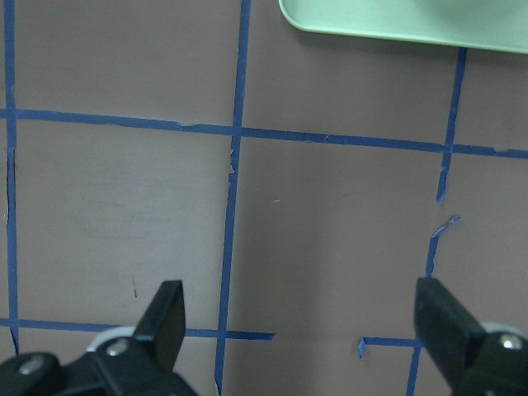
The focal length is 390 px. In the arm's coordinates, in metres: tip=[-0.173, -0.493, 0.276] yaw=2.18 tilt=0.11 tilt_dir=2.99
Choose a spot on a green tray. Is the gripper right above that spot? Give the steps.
Green tray: pixel (475, 24)
Going straight down, the gripper lands at: (268, 199)
Offset right in the picture: about 0.227 m
Offset up in the picture: about 0.187 m
Picture right, in the arm's axes = (cos(yaw), sin(yaw)) = (cos(2.18), sin(2.18)) = (-0.572, 0.820)
Picture up, in the arm's axes = (-sin(yaw), cos(yaw)) = (-0.820, -0.572)
Move = offset right * picture right + offset up * picture up = 0.227 * (-0.572, 0.820) + 0.187 * (-0.820, -0.572) = (-0.283, 0.079) m
Goal = tip + move = (-0.173, -0.493) + (-0.283, 0.079) = (-0.456, -0.414) m
Length of the move = sqrt((-0.283)^2 + 0.079^2) = 0.294 m
Lined up (within 0.02 m)? 0.294 >= 0.02, so no
